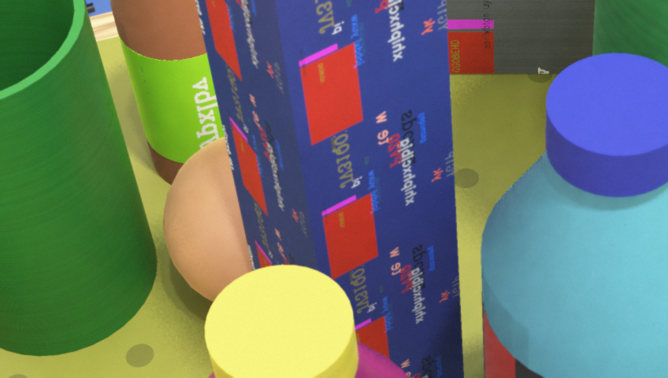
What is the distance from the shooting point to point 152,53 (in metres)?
0.48

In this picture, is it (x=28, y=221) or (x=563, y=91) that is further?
(x=28, y=221)

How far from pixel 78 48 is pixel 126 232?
7.6cm

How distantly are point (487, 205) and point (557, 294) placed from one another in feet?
0.58

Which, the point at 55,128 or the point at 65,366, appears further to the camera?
the point at 65,366

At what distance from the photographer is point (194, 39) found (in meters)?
0.47

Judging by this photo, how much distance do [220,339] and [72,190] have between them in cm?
15.0

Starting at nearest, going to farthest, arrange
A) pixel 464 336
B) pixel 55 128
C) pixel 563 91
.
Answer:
1. pixel 563 91
2. pixel 55 128
3. pixel 464 336

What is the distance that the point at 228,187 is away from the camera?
0.45 meters

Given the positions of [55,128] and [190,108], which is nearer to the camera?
[55,128]

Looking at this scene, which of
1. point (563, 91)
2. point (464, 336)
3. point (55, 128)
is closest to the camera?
point (563, 91)

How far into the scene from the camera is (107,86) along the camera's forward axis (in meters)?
0.45

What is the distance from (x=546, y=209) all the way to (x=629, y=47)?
0.07 metres

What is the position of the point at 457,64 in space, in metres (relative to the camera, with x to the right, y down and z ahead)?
(0.045, -0.045, 0.550)

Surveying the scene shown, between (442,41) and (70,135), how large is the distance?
13.0cm

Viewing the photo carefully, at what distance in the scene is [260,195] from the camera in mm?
396

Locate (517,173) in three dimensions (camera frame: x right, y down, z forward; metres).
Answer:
(0.063, -0.005, 0.520)

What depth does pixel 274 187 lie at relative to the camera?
0.38m

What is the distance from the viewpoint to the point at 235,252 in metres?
0.45

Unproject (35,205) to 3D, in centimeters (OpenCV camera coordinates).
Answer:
(-8.6, 0.5, 43.6)

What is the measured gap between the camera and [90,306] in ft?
1.56

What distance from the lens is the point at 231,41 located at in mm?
354

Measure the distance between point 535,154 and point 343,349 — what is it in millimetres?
241
